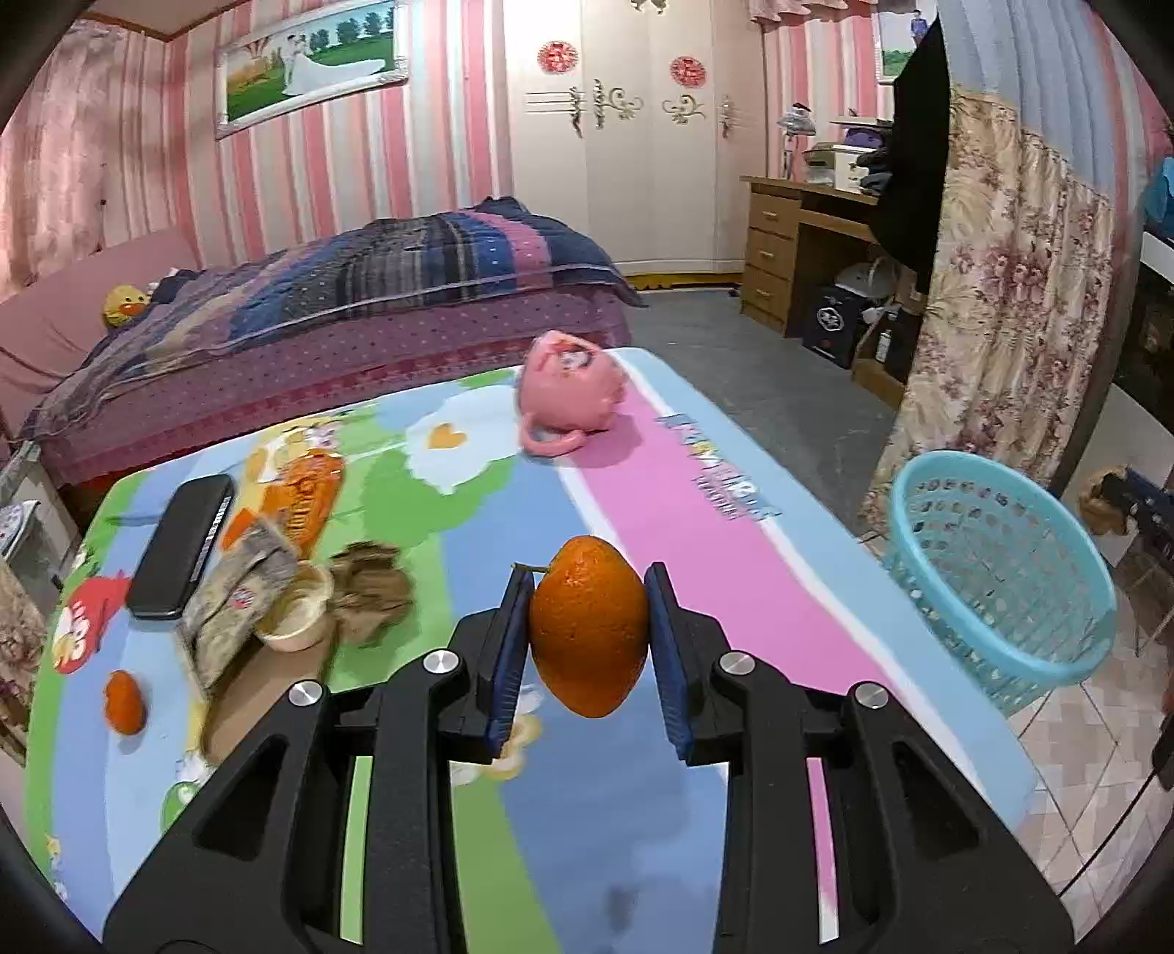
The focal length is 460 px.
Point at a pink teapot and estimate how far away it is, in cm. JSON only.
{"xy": [569, 388], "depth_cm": 34.2}
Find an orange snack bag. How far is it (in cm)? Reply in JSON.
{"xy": [301, 492], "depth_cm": 31.0}
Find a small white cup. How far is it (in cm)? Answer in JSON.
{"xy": [296, 616], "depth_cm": 21.7}
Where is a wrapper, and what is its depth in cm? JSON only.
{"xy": [235, 609], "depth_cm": 19.7}
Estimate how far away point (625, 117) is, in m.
1.91
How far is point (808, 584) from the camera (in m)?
0.25
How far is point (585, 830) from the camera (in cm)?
14.7
